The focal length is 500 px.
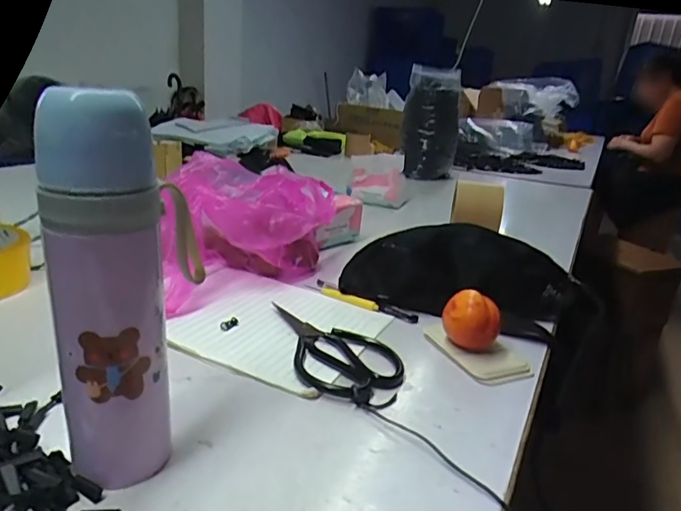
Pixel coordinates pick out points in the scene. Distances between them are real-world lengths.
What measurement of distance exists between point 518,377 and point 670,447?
5.802 feet

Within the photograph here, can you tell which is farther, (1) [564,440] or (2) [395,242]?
(1) [564,440]

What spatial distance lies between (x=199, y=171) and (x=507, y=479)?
1.544 ft

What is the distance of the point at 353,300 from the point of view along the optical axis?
1.986 ft

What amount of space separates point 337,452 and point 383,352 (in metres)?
0.146

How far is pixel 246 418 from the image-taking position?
401 mm

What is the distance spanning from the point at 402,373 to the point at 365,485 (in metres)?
0.139

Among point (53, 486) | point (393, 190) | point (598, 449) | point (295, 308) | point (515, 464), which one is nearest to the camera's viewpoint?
point (53, 486)

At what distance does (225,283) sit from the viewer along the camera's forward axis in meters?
0.636

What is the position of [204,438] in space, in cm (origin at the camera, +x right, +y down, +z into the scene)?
(-10.1, 13.6, 37.4)

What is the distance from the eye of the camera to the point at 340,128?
191.9cm

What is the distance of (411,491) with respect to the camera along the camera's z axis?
1.126ft

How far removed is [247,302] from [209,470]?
257 millimetres

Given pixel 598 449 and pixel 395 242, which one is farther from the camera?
pixel 598 449

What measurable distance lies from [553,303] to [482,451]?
0.277 metres

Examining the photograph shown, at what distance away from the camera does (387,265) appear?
61.1 cm

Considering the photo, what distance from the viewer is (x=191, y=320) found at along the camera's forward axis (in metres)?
0.531

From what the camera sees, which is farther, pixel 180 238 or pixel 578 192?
pixel 578 192

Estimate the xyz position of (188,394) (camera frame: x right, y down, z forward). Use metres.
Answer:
(-0.126, 0.116, 0.420)

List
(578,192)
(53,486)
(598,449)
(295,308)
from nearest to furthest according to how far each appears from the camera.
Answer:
(53,486), (295,308), (578,192), (598,449)

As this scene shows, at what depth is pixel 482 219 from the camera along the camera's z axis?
0.883 meters

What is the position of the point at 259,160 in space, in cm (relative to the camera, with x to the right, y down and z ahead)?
(-21.6, -25.5, 134.9)

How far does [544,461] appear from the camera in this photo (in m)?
1.842
